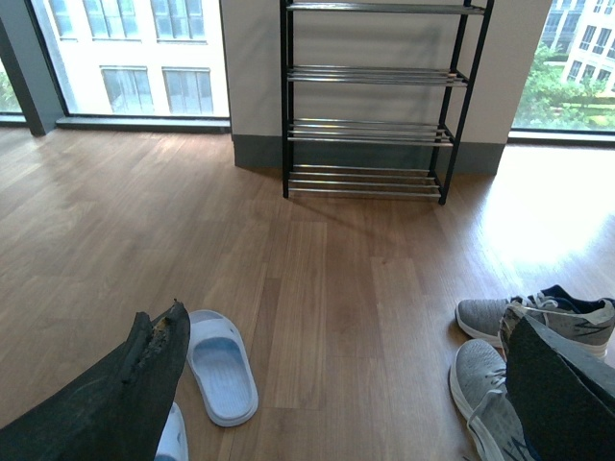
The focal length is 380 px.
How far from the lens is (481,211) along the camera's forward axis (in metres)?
1.12

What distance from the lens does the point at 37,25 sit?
56.18 inches

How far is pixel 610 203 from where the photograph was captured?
1.14m

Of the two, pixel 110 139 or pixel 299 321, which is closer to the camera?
pixel 299 321

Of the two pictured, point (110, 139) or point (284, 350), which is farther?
point (110, 139)

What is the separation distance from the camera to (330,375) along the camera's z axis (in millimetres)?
663

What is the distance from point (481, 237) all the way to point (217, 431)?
0.78 m

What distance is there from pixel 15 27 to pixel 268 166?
3.398ft

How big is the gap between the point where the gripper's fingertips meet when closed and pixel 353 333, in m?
0.66

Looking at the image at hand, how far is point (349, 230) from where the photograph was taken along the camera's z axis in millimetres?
1032

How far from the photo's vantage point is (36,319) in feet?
2.48

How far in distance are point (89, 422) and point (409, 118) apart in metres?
1.33

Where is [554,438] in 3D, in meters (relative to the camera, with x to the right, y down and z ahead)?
(0.053, 0.043, 0.081)

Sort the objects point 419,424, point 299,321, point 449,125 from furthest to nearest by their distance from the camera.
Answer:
point 449,125, point 299,321, point 419,424

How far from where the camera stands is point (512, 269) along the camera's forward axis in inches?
34.99

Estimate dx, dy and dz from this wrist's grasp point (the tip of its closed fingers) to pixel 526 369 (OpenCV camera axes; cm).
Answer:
(4.2, 1.0, -1.3)

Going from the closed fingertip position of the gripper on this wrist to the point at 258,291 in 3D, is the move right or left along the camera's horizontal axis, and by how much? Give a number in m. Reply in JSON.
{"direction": "left", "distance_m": 0.115}

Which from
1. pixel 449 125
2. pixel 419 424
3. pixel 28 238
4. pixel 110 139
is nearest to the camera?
pixel 419 424

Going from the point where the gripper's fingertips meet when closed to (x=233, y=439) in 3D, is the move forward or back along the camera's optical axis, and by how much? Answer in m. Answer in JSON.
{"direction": "forward", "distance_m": 0.481}

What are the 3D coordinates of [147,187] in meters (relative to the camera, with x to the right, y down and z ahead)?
(-0.528, -0.161, 1.264)

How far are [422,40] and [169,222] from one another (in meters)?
0.89

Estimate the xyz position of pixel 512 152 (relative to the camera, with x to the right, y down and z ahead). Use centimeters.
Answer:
(80.9, -33.1, 149.9)

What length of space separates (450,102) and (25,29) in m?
1.54

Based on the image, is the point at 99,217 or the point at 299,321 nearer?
the point at 299,321

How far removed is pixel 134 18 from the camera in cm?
156.1

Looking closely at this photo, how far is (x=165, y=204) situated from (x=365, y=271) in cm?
66.0

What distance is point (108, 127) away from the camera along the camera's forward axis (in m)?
1.65
